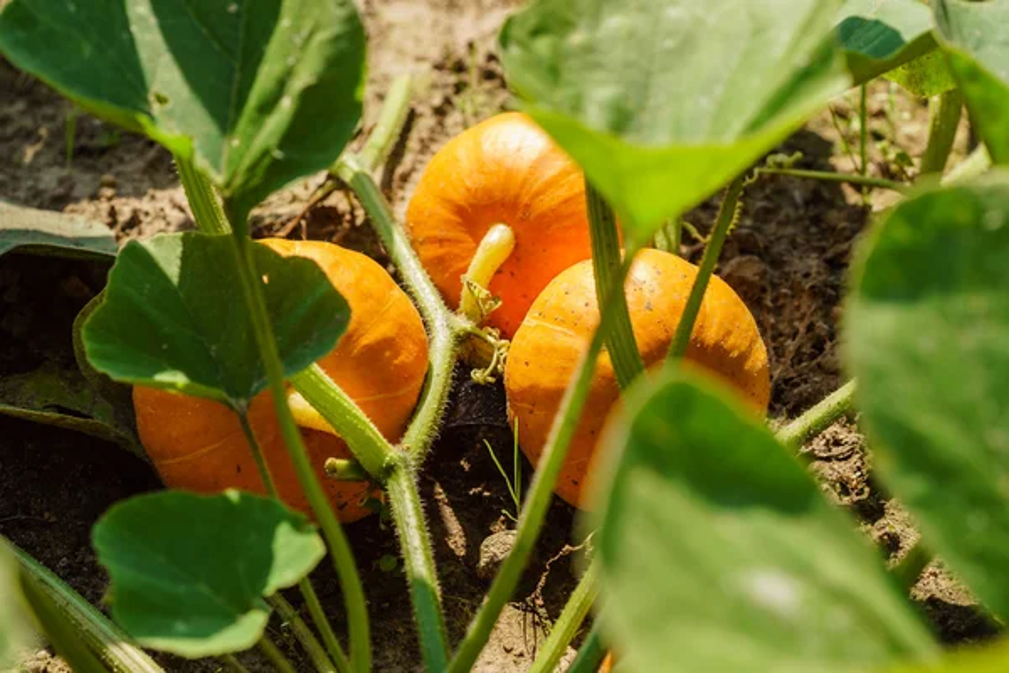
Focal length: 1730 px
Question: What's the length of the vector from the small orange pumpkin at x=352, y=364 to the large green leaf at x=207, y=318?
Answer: About 6.1 inches apart.

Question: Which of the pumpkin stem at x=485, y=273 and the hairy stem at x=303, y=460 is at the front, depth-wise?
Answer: The hairy stem is nearer.

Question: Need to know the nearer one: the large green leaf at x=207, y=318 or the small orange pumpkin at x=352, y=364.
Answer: The large green leaf is nearer the lens.

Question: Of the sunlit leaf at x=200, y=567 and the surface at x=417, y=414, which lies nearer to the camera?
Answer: The sunlit leaf at x=200, y=567 is nearer.

